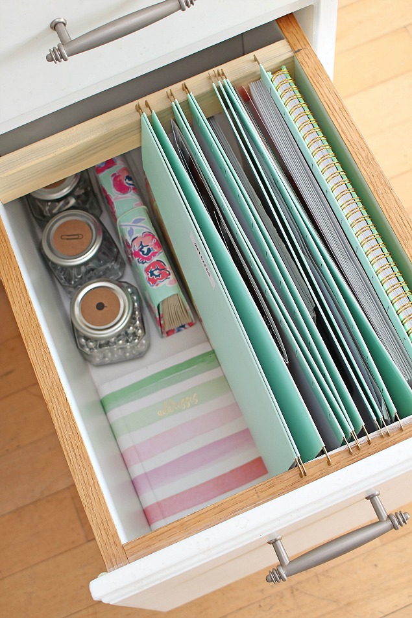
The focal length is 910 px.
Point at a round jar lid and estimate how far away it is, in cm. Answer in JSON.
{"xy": [101, 309], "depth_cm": 78.2}
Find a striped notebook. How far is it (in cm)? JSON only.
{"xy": [182, 435], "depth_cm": 79.1}
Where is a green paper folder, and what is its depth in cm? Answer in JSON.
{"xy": [219, 311], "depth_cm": 67.6}
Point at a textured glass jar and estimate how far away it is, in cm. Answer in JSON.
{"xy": [108, 321], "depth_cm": 77.8}
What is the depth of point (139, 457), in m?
0.789
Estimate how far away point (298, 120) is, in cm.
67.2
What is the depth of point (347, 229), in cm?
64.1
